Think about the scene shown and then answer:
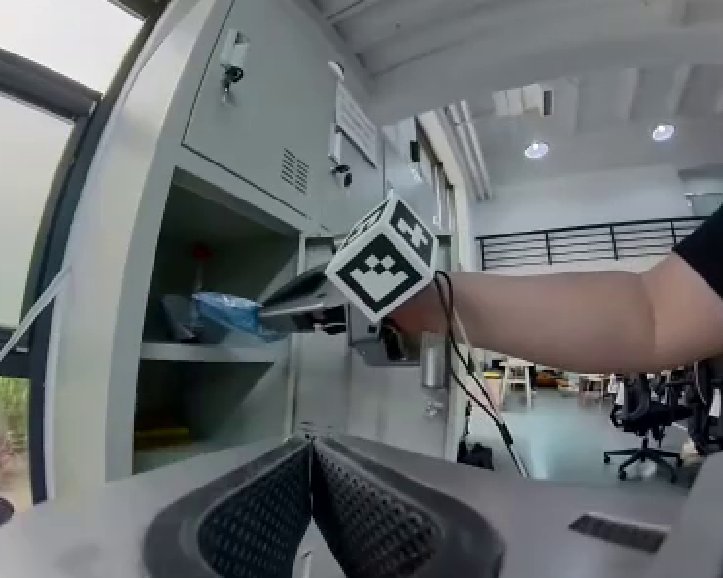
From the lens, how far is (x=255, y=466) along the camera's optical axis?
0.08 metres

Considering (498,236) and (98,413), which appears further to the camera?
(498,236)

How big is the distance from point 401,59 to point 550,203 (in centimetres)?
558.9

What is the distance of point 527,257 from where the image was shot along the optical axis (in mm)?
6131

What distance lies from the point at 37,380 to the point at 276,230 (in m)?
0.79

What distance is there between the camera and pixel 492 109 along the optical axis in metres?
4.61

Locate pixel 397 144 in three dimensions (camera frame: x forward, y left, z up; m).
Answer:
(2.424, -0.339, 1.234)

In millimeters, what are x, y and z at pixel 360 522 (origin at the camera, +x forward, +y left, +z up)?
(78, -3, -73)

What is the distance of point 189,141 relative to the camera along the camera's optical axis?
0.983ft

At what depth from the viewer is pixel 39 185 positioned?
538 mm

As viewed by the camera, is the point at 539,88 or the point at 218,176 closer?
the point at 218,176

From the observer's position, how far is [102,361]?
22.6 cm

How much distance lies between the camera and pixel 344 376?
44.3 cm

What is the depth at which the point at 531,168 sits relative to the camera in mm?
5720

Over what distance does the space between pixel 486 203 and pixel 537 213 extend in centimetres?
116.5

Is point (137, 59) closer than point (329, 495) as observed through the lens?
No

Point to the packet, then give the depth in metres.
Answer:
(224, 316), 0.309 metres

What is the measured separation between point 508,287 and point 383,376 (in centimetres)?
24.4
